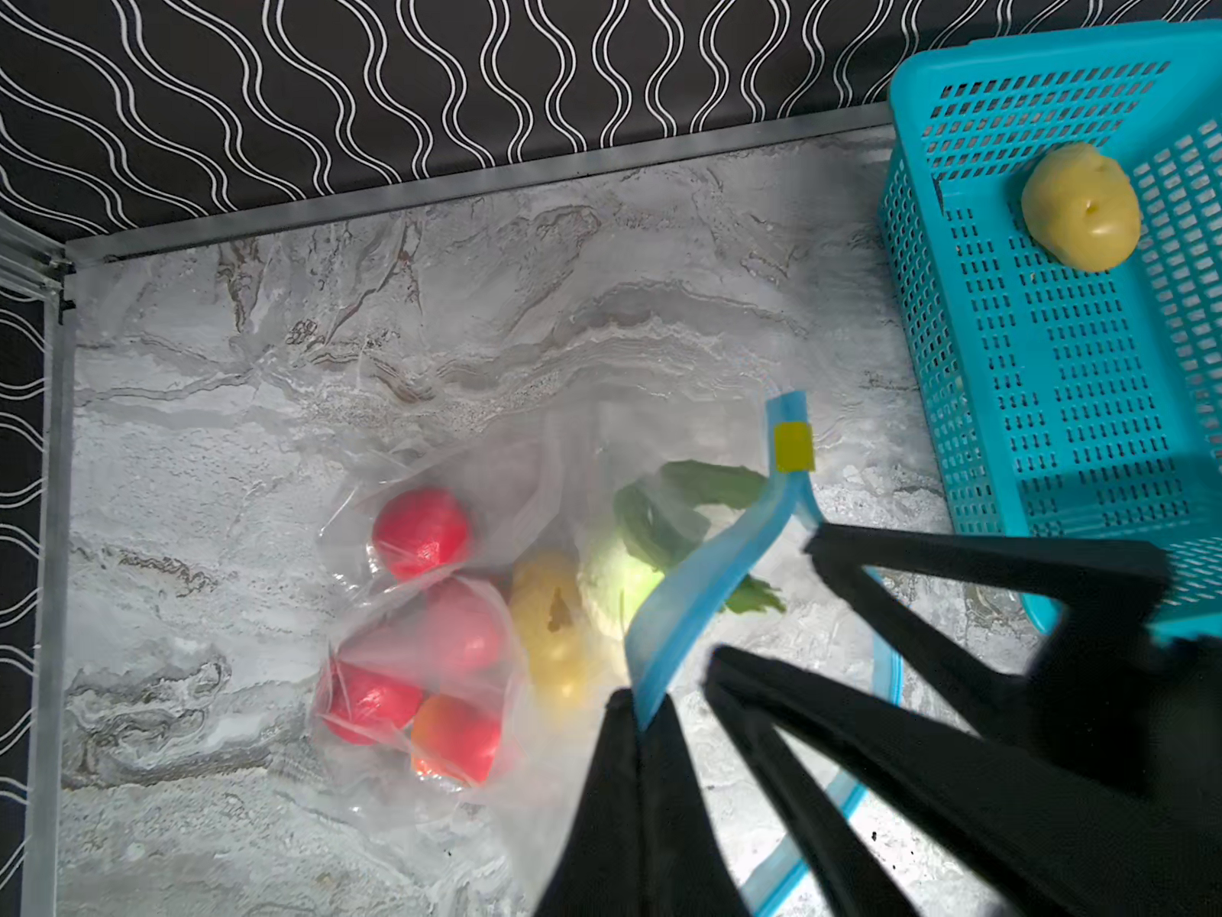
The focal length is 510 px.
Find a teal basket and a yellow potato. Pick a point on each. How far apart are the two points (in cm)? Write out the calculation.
Teal basket: pixel (1090, 383), depth: about 39.9 cm
Yellow potato: pixel (1080, 205), depth: about 37.7 cm
Offset in the image plane: about 12.4 cm
Depth offset = 39.9 - 37.7 = 2.2 cm
Distance = sqrt(offset in the image plane^2 + depth offset^2) = sqrt(12.4^2 + 2.2^2) = 12.6 cm
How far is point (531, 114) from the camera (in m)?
0.418
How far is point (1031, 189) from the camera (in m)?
0.402
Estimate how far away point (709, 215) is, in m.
0.426
